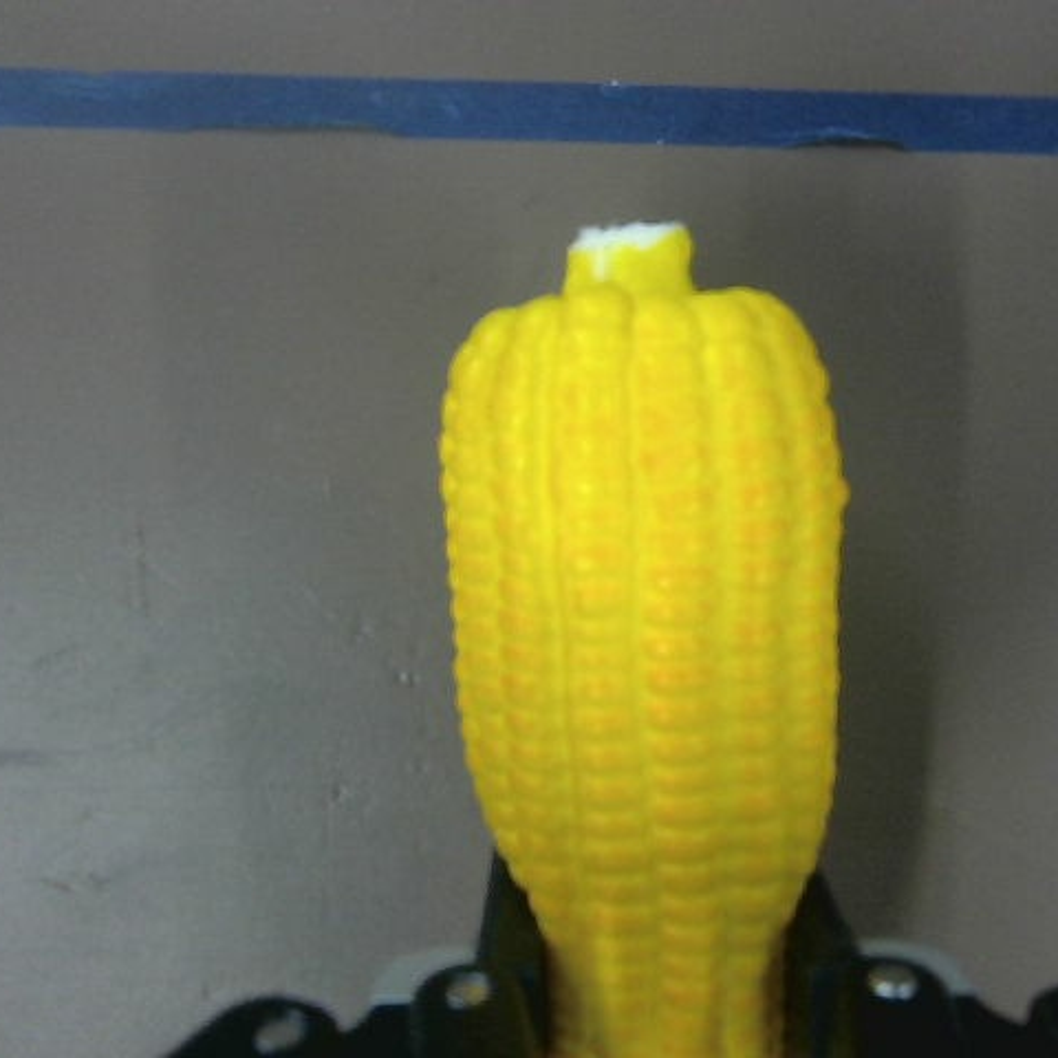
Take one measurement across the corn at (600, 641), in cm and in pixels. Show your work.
Real size ≈ 4.9 cm
Opposite edges: (457, 641), (836, 641)
Size in pixels = 836 - 457 = 379 px
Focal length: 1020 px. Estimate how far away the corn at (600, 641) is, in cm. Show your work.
Distance = focal length · real size / size in pixels = 1020 · 4.9 / 379 = 13.2 cm
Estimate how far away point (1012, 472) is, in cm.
18.9
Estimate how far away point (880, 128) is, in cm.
18.0
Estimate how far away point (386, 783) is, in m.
0.19
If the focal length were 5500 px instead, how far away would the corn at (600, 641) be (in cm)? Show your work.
Distance = focal length · real size / size in pixels = 5500 · 4.9 / 379 = 71.1 cm
